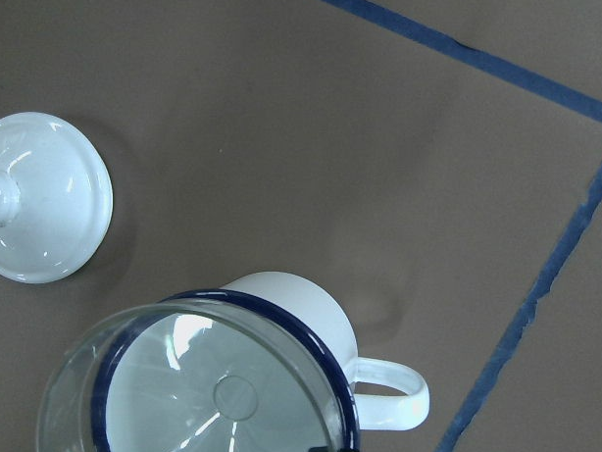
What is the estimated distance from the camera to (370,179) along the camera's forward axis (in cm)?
26.0

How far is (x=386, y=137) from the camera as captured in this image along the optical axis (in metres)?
0.257

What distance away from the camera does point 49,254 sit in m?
0.280

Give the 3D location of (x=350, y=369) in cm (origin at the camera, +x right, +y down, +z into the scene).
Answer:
(2.5, 7.4, 23.3)

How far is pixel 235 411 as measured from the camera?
0.199 metres

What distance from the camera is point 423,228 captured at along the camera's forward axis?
25.6 centimetres

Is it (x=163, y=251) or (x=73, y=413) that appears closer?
(x=73, y=413)

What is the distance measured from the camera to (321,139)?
26.4cm

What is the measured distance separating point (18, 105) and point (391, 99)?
0.242 metres

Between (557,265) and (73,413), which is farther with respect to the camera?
(557,265)

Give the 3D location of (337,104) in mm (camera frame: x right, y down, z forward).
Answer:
(21, -70, 262)

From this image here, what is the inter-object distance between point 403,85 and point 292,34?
71mm

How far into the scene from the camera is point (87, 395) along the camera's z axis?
0.666 feet

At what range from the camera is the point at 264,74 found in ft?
0.882

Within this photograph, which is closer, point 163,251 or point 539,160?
point 539,160

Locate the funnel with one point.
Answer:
(137, 383)

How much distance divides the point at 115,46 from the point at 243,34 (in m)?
0.084

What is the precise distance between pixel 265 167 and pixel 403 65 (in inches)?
3.82

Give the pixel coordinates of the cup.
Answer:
[303, 306]
